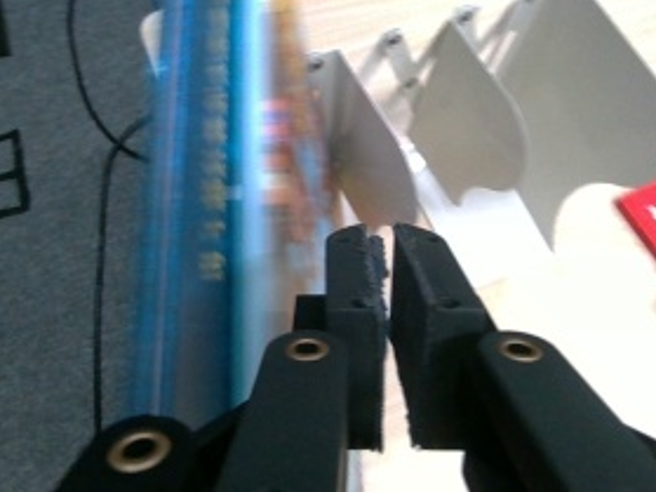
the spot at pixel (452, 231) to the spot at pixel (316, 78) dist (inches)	7
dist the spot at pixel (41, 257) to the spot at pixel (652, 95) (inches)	43
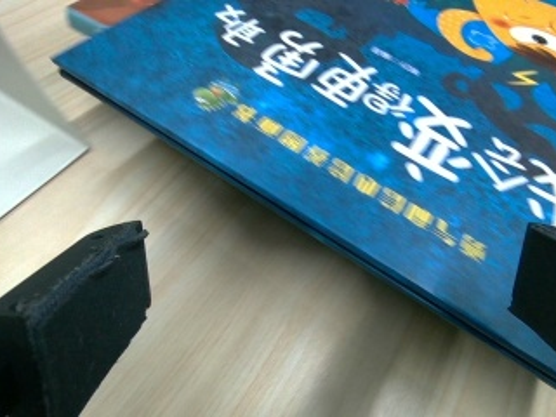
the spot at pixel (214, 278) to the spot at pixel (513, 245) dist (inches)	4
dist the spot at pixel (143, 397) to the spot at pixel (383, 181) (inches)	4
